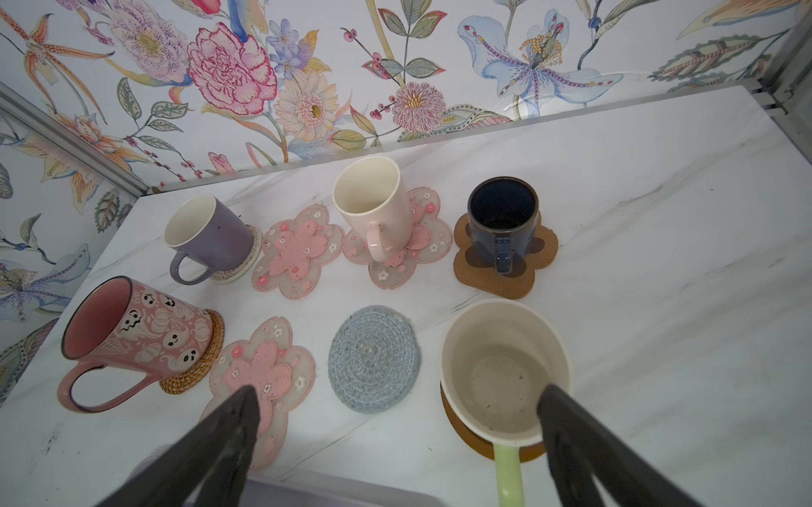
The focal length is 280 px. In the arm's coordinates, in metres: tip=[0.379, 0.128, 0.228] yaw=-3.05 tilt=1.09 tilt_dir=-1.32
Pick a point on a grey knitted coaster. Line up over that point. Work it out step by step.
Grey knitted coaster: pixel (373, 357)
Spot straight below the gripper: (460, 429)
Gap right in the image ≈ -0.086 m
Gap up in the image ≈ 0.066 m
Image right, in the arm's axes = (cos(yaw), sin(yaw)) = (cos(-3.05), sin(-3.05)) = (-0.996, -0.091)
Image up, in the arm's axes = (-sin(yaw), cos(yaw)) = (0.091, -0.996)
Move = gap right * image right + gap up * image up = -0.086 * (-0.996, -0.091) + 0.066 * (0.091, -0.996) = (0.092, -0.058) m
Goal = tip + move = (0.379, 0.128) + (0.092, -0.058) = (0.471, 0.070) m
Distance to move = sqrt(0.092^2 + (-0.058)^2) = 0.109 m
Lined up already (within 0.02 m)? 0.109 >= 0.02, so no
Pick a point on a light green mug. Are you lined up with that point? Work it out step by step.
Light green mug: pixel (500, 373)
Spot straight below the gripper: (460, 429)
Gap right in the image ≈ 0.044 m
Gap up in the image ≈ 0.040 m
Image right, in the arm's axes = (cos(yaw), sin(yaw)) = (cos(-3.05), sin(-3.05)) = (-0.996, -0.091)
Image up, in the arm's axes = (-sin(yaw), cos(yaw)) = (0.091, -0.996)
Move = gap right * image right + gap up * image up = 0.044 * (-0.996, -0.091) + 0.040 * (0.091, -0.996) = (-0.040, -0.044) m
Goal = tip + move = (0.379, 0.128) + (-0.040, -0.044) = (0.339, 0.084) m
Distance to move = sqrt((-0.040)^2 + (-0.044)^2) = 0.059 m
Lined up (within 0.02 m)? 0.059 >= 0.02, so no
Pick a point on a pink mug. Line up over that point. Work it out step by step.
Pink mug: pixel (141, 338)
Spot straight below the gripper: (460, 429)
Gap right in the image ≈ -0.330 m
Gap up in the image ≈ 0.084 m
Image right, in the arm's axes = (cos(yaw), sin(yaw)) = (cos(-3.05), sin(-3.05)) = (-0.996, -0.091)
Image up, in the arm's axes = (-sin(yaw), cos(yaw)) = (0.091, -0.996)
Move = gap right * image right + gap up * image up = -0.330 * (-0.996, -0.091) + 0.084 * (0.091, -0.996) = (0.336, -0.054) m
Goal = tip + move = (0.379, 0.128) + (0.336, -0.054) = (0.715, 0.074) m
Distance to move = sqrt(0.336^2 + (-0.054)^2) = 0.340 m
Lined up already (within 0.02 m)? 0.340 >= 0.02, so no
